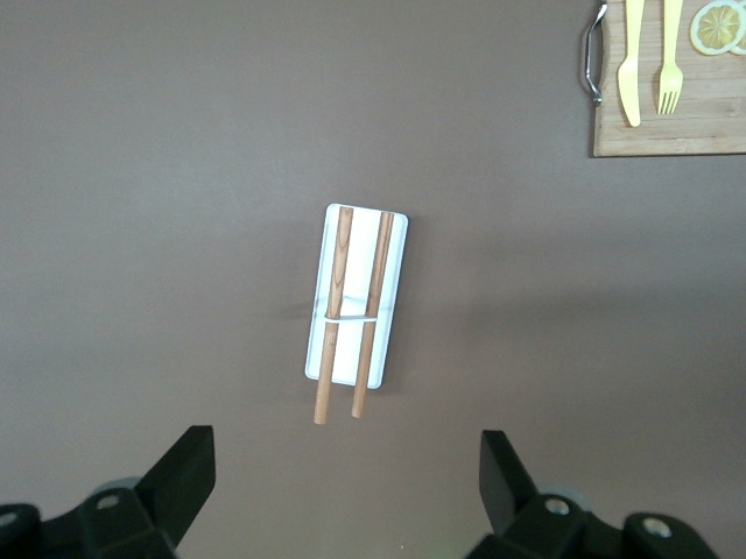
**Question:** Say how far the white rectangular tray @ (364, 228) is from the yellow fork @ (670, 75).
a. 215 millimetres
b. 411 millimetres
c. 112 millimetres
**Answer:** b

